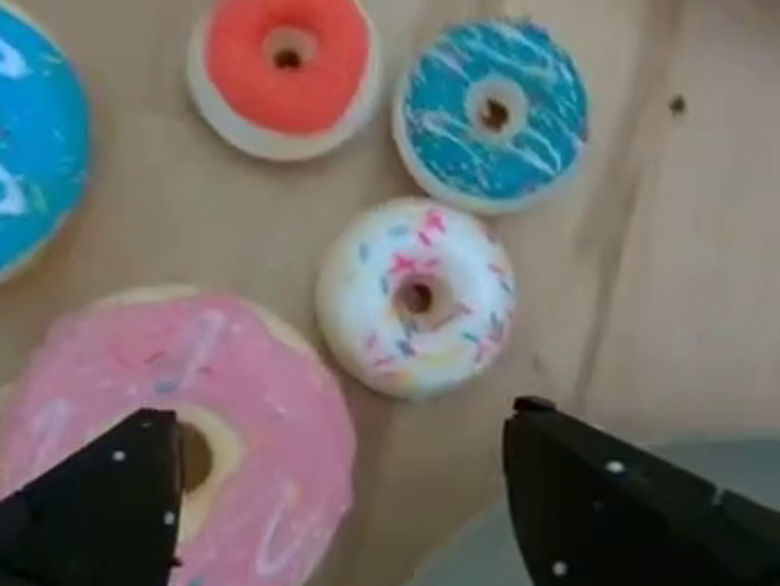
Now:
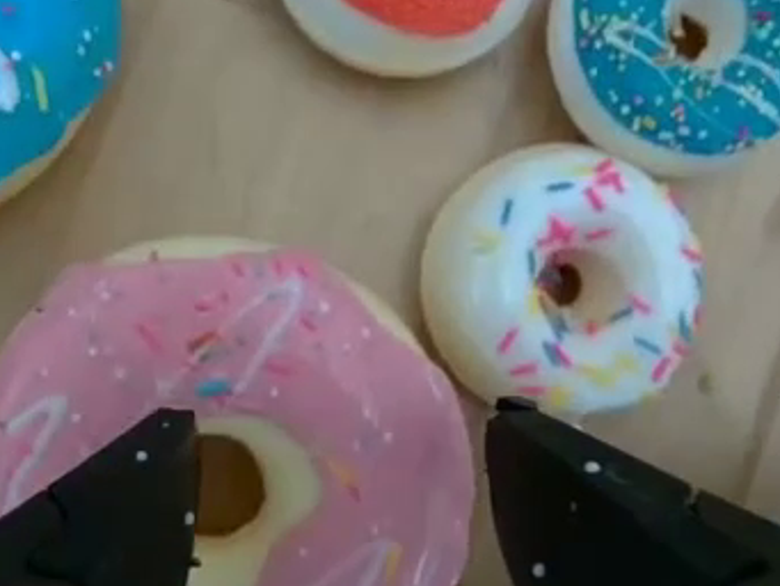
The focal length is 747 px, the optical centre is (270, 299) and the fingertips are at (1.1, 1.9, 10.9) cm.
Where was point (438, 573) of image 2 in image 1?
[328, 503]
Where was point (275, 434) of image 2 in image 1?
[211, 417]
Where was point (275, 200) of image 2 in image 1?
[208, 254]
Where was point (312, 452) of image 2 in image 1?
[236, 426]
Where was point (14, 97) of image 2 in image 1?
[20, 204]
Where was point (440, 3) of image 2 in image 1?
[307, 111]
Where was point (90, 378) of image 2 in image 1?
[81, 388]
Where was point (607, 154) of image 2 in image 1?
[437, 204]
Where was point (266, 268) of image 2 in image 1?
[195, 305]
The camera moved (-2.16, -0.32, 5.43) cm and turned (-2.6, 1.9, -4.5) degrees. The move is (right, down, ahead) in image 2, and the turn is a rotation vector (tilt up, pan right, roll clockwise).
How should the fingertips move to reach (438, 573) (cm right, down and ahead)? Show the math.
Match in image 1: (328, 503)
Lens distortion: small
Corrected for the turn = (328, 503) rotated by (2.6, -1.9, 4.5) degrees = (288, 470)
Shift in x = 288 − 438 = -150 px
Pixels from centre = 288 − 270 = 18 px
Depth = (focal length × move right − pixels from centre × move ahead) ÷ shift = (747 × (-2.16) − 18 × 5.43) ÷ (-150) = (-1613.52 − 97.74) ÷ (-150) = -1711.26 ÷ (-150) = 11.4 cm
Right of the camera = (x − centre x) × depth ÷ focal length = (438 − 270) × 11.4 ÷ 747 = 2.6 cm
Down from the camera = (y − centre y) × depth ÷ focal length = (573 − 299) × 11.4 ÷ 747 = 4.2 cm
From the fingertips = (right, down, depth) − fingertips = (2.6, 4.2, 11.4) − (1.1, 1.9, 10.9) = (1.5, 2.3, 0.5) cm
Is that point where the fingertips would close? no
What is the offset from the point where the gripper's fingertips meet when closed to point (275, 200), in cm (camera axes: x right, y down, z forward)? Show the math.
Match in image 1: (208, 254)
Lens distortion: small
Corrected for the turn = (208, 254) rotated by (2.6, -1.9, 4.5) degrees = (188, 214)
Shift in x = 188 − 275 = -87 px
Pixels from centre = 188 − 270 = -82 px
Depth = (focal length × move right − pixels from centre × move ahead) ÷ shift = (747 × (-2.16) − (-82) × 5.43) ÷ (-87) = (-1613.52 − (-445.26)) ÷ (-87) = -1168.26 ÷ (-87) = 13.4 cm
Right of the camera = (x − centre x) × depth ÷ focal length = (275 − 270) × 13.4 ÷ 747 = 0.1 cm
Down from the camera = (y − centre y) × depth ÷ focal length = (200 − 299) × 13.4 ÷ 747 = -1.8 cm
From the fingertips = (right, down, depth) − fingertips = (0.1, -1.8, 13.4) − (1.1, 1.9, 10.9) = (-1.0, -3.7, 2.5) cm
Is that point where the fingertips would close? no
